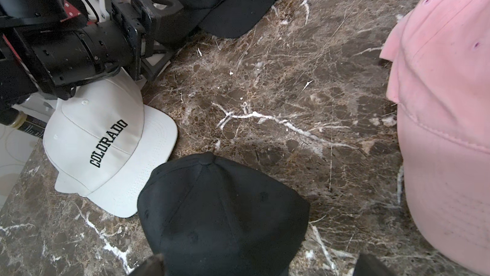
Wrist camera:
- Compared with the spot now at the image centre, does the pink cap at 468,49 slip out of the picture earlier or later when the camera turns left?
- Earlier.
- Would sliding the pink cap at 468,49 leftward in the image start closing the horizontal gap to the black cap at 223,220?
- Yes.
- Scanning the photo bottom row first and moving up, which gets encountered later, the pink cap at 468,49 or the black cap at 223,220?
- The pink cap.
